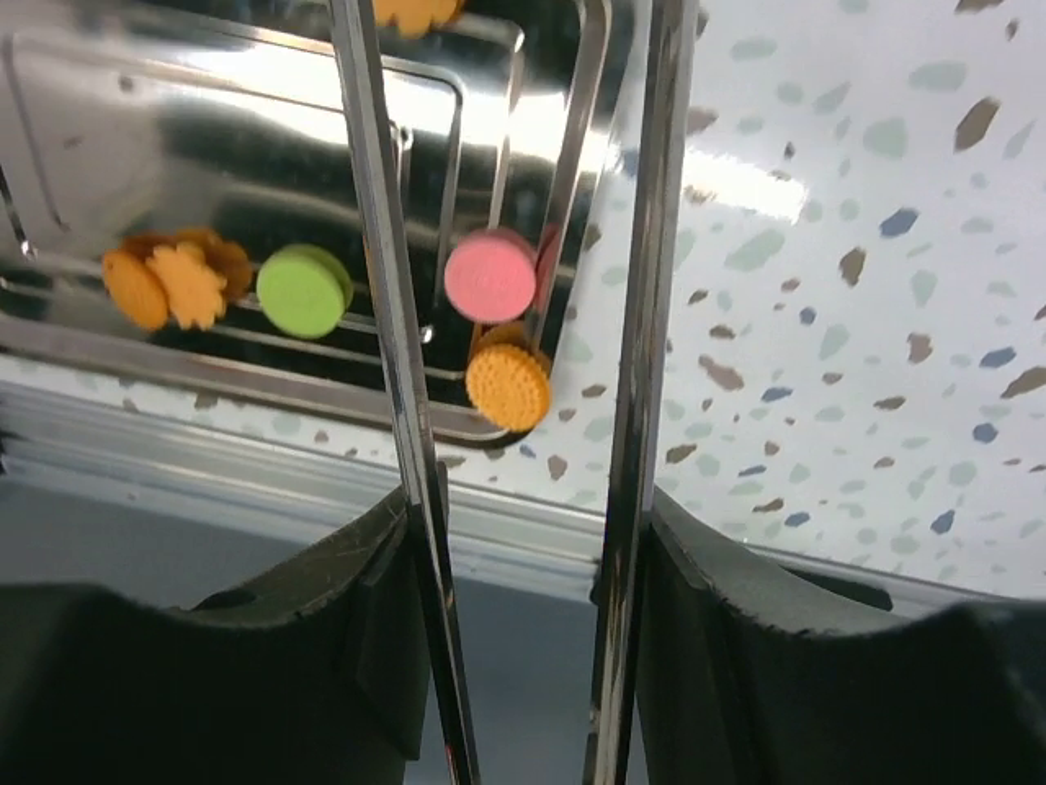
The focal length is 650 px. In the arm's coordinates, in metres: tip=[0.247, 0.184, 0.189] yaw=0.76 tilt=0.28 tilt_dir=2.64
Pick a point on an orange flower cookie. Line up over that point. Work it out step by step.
Orange flower cookie: pixel (193, 287)
Where the gripper would land: (566, 222)
Gap right in the picture ≈ -0.185 m
Gap up in the picture ≈ -0.037 m
Picture right, in the arm's axes = (cos(yaw), sin(yaw)) = (cos(0.76), sin(0.76)) = (0.725, 0.689)
Picture up, in the arm's axes = (-sin(yaw), cos(yaw)) = (-0.689, 0.725)
Move = gap right × picture right + gap up × picture up = -0.185 × (0.725, 0.689) + (-0.037) × (-0.689, 0.725) = (-0.109, -0.154) m
New position = tip + move = (0.247, 0.184) + (-0.109, -0.154) = (0.138, 0.030) m
Length of the move = √((-0.109)² + (-0.154)²) = 0.189 m
Already lined up (within 0.02 m)? 0.189 ≥ 0.02, so no
